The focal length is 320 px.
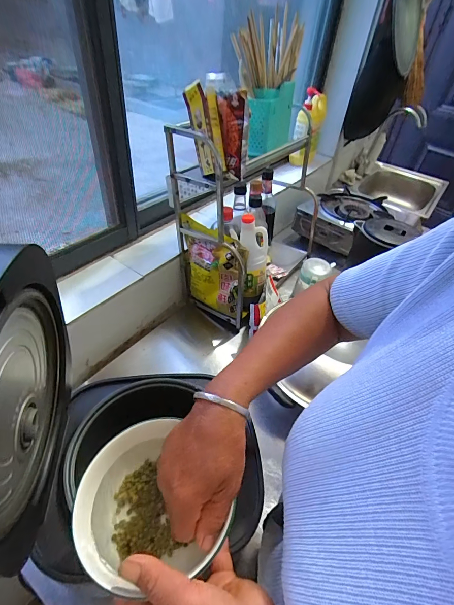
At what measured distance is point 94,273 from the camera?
2.189 feet

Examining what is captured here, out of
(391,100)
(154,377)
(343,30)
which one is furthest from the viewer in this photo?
(391,100)

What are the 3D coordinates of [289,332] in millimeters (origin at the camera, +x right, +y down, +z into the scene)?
(67, 32, 348)

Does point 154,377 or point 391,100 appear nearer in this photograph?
point 154,377

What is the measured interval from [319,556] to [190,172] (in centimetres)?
64.6

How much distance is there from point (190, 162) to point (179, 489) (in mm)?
602

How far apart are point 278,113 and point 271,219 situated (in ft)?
0.874

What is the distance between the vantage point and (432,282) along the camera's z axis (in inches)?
9.86

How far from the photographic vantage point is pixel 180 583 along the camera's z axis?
22.6 cm

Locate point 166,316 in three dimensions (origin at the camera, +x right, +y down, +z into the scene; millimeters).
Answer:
(-153, 37, 817)

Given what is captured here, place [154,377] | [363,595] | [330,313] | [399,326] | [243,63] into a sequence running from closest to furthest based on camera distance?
[363,595] < [399,326] < [330,313] < [154,377] < [243,63]

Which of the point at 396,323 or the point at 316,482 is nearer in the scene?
the point at 316,482

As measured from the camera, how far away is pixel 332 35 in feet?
3.680

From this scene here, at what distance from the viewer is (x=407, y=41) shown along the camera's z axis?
44.53 inches

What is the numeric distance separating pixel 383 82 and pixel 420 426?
1.401 m

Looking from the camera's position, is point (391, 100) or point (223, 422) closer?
point (223, 422)

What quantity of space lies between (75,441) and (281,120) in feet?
2.458

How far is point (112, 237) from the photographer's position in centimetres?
71.6

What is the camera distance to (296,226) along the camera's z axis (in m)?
1.070

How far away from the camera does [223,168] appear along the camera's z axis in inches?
23.31

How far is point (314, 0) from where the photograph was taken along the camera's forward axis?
1068 millimetres

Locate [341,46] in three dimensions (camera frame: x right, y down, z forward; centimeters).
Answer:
(41.0, -91.7, 115.0)

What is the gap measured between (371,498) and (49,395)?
1.083 feet
